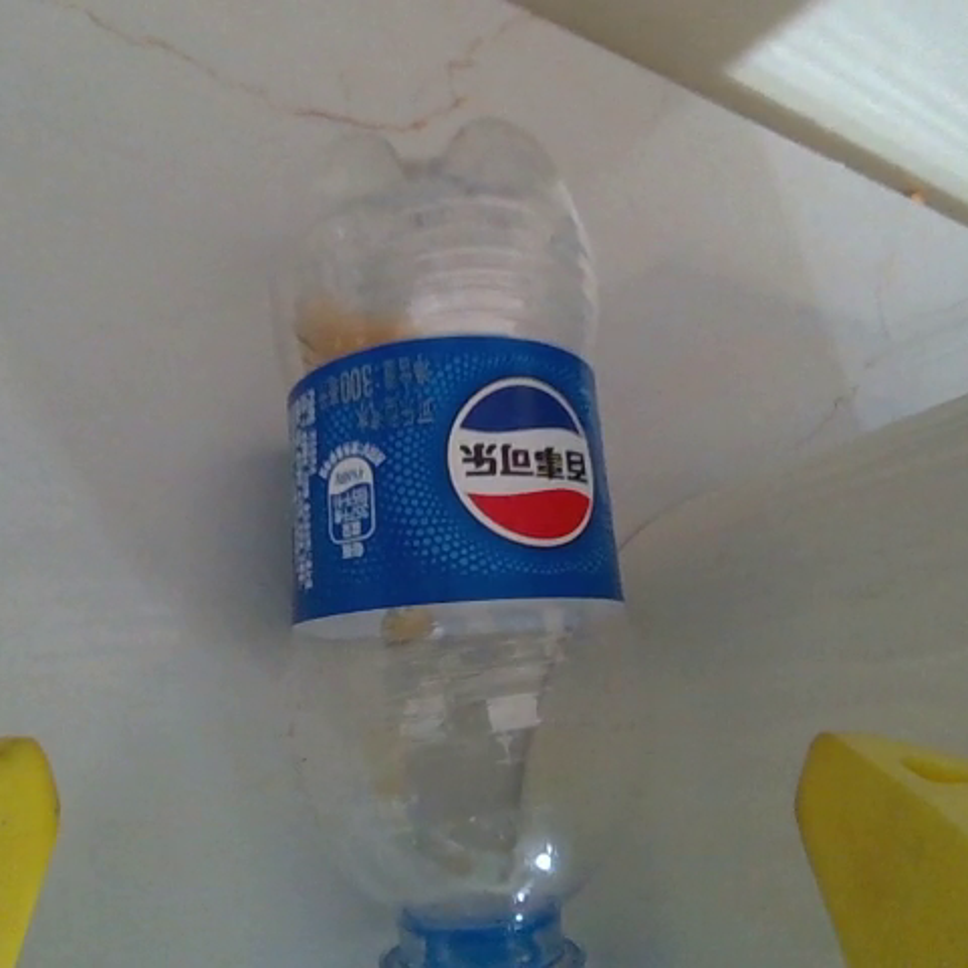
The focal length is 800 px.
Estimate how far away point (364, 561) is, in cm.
11.9
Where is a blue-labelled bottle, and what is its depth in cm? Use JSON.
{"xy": [466, 706], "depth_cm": 11.7}
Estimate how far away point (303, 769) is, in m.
0.146
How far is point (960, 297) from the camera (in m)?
0.385
